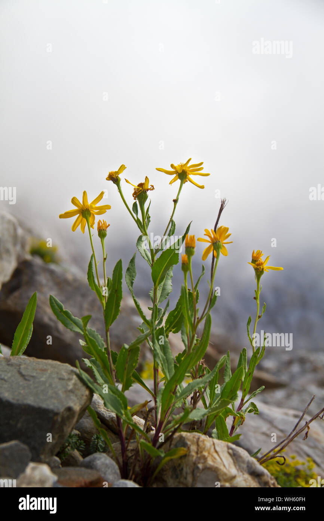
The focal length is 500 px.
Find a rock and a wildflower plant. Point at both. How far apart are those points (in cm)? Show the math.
Rock: pixel (212, 466), depth ≈ 50.3 cm
Wildflower plant: pixel (156, 325), depth ≈ 55.0 cm
Gap in the image plane ≈ 14.6 cm
Depth gap = 55.0 - 50.3 = 4.7 cm
Total distance = sqrt(gap in the image plane^2 + depth gap^2) = sqrt(14.6^2 + 4.7^2) = 15.3 cm
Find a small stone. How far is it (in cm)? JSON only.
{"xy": [79, 477], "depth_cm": 47.3}
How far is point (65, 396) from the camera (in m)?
0.510
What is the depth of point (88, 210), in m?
0.578
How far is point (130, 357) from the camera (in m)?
0.544
